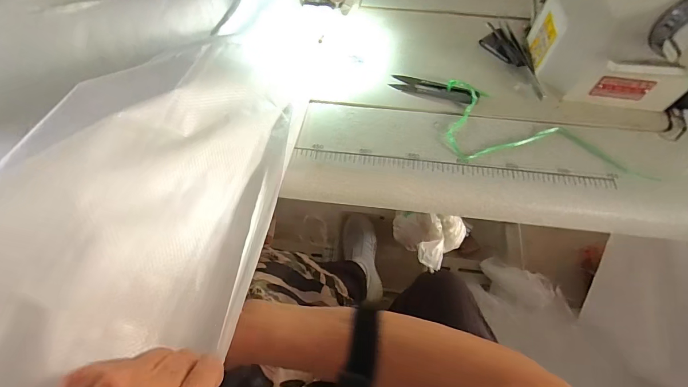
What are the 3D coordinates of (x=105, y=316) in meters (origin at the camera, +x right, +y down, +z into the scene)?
(-0.153, 0.079, 0.227)

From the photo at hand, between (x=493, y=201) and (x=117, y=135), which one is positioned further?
(x=493, y=201)

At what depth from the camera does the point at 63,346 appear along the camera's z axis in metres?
0.211

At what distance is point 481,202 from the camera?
355mm

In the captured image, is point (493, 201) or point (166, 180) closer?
point (166, 180)

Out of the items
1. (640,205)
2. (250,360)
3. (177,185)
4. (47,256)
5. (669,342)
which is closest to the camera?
(47,256)

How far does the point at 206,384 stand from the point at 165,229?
0.384 ft

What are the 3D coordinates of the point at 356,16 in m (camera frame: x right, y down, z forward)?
(0.017, -0.231, 0.463)

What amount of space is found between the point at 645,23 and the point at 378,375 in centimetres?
37.9

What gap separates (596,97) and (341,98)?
0.913ft

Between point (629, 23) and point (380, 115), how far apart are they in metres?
0.238

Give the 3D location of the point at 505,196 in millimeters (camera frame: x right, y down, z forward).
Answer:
(160, 3, 350)

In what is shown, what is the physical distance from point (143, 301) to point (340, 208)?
830mm

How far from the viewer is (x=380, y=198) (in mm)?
366

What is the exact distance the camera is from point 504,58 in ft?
1.402

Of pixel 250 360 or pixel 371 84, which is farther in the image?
pixel 371 84

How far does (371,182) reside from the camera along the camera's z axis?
361 mm

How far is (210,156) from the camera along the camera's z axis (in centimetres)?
30.7

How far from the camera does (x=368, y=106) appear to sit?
1.311 feet

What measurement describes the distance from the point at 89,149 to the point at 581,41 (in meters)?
0.442

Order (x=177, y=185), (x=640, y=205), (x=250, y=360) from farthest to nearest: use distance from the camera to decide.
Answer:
(x=640, y=205), (x=177, y=185), (x=250, y=360)

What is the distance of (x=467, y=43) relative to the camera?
44.3 centimetres

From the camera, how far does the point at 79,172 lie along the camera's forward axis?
0.799 feet
